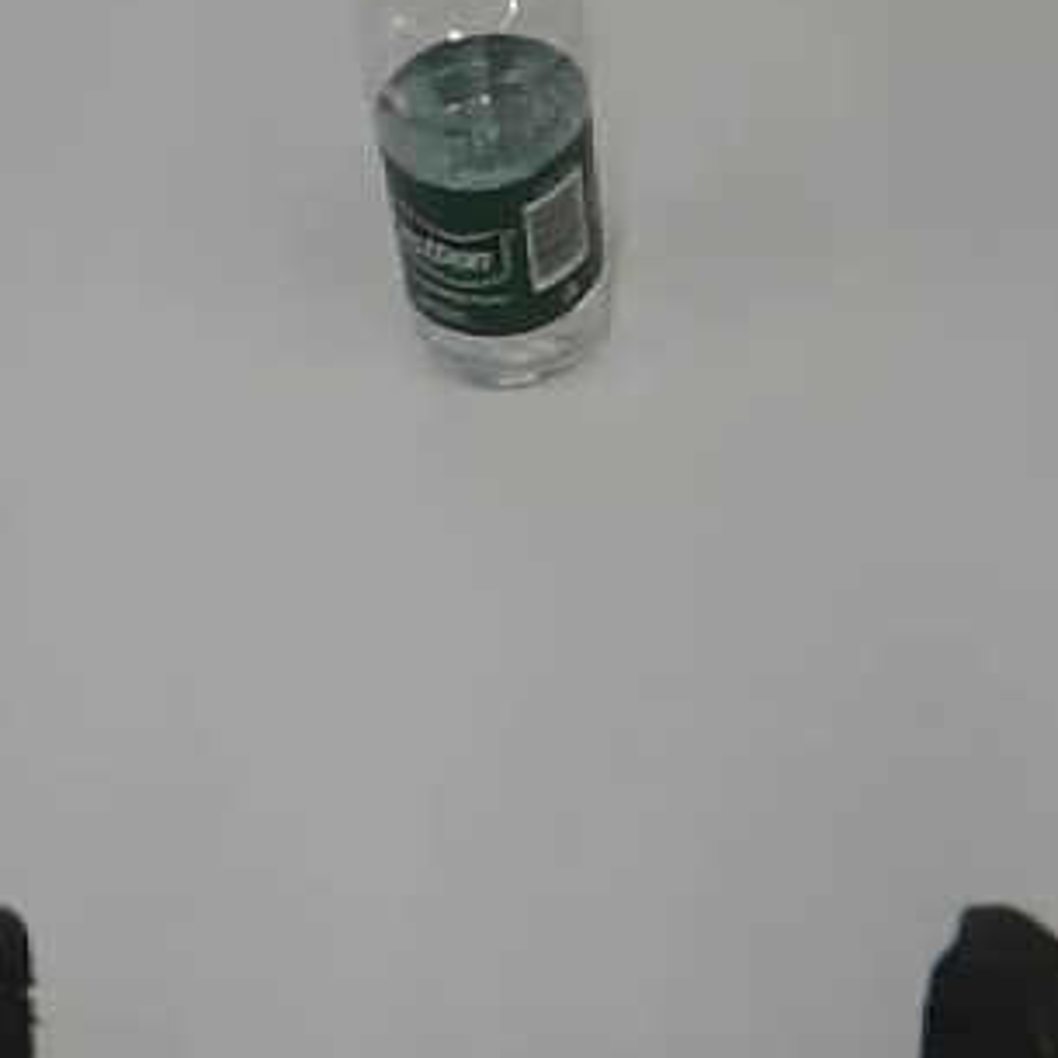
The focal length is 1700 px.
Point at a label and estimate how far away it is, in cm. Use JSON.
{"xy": [497, 258], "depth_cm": 46.4}
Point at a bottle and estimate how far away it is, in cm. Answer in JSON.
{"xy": [476, 32], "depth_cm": 42.2}
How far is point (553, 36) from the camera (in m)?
0.430
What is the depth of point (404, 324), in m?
0.525
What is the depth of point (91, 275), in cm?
55.3
